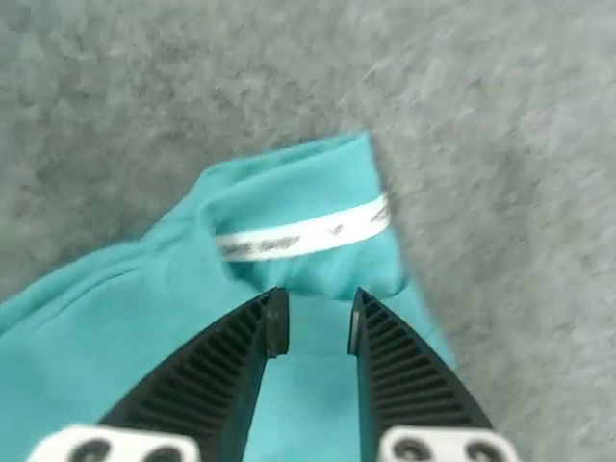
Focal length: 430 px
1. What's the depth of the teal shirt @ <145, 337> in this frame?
approximately 13.7 centimeters
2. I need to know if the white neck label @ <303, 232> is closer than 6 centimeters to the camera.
no
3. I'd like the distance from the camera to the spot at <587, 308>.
approximately 17.0 centimeters
